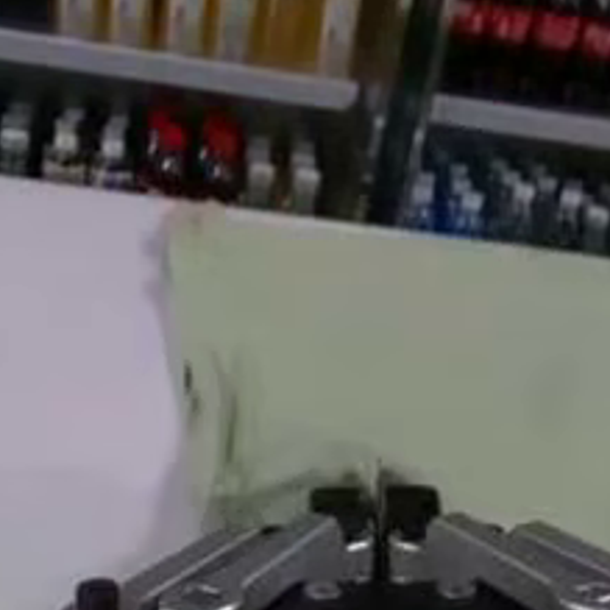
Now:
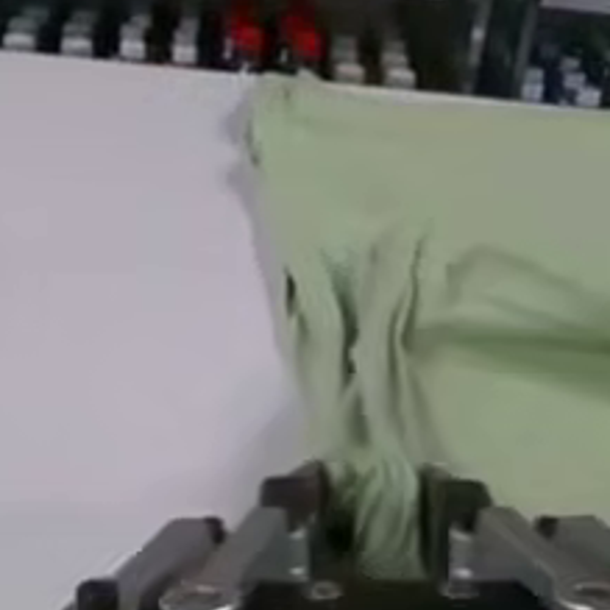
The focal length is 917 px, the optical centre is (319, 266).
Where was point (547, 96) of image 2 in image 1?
[436, 200]
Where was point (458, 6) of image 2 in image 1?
[358, 118]
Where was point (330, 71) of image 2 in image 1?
[244, 171]
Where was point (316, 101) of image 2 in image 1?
[225, 229]
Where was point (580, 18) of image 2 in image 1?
[466, 133]
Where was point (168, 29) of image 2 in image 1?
[99, 124]
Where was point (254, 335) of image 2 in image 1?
[159, 405]
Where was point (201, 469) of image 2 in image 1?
[118, 494]
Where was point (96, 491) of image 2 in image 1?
[46, 507]
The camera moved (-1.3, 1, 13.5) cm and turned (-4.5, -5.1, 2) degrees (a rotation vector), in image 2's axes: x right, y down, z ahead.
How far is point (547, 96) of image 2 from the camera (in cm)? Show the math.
Same point in image 1: (436, 200)
Lens distortion: small
Corrected for the turn = (436, 200) rotated by (4.5, 5.1, -2) degrees = (518, 120)
Parallax in x = 518 - 547 = -29 px
Pixels from centre = 518 - 319 = 199 px
Depth = (focal length * move right - pixels from centre * move ahead) / parallax = (917 * (-1.3) - 199 * 13.5) / (-29) = (-1192.1 - 2686.5) / (-29) = -3878.6 / (-29) = 133.7 cm
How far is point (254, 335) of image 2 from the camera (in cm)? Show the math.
Same point in image 1: (159, 405)
Lens distortion: small
Corrected for the turn = (159, 405) rotated by (4.5, 5.1, -2) degrees = (247, 335)
Parallax in x = 247 - 254 = -7 px, too small to triangulate
Estimated depth ≈ 30.1 cm
